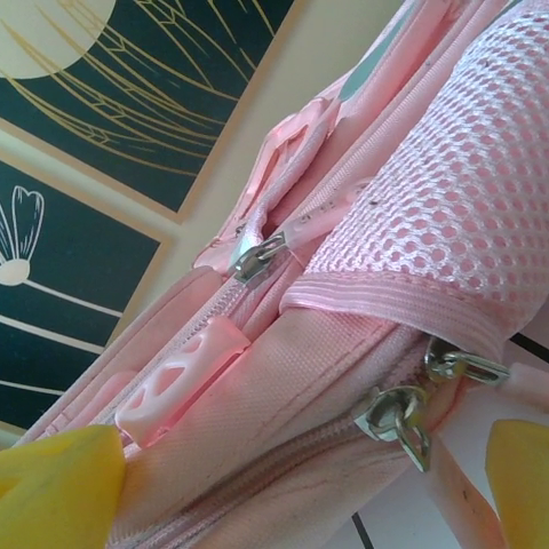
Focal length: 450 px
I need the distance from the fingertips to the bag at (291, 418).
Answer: 0.7 cm
